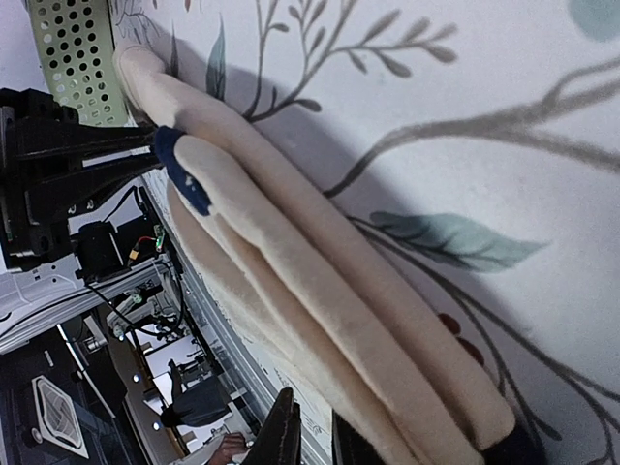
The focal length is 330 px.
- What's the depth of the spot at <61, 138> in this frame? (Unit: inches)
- Around 4.9 in
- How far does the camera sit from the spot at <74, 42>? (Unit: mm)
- Around 239 mm
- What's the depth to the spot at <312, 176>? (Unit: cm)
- Around 6.6 cm
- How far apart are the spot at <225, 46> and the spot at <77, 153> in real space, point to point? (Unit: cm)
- Around 10.9 cm
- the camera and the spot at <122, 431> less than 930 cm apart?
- Yes
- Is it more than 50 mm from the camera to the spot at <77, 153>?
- Yes
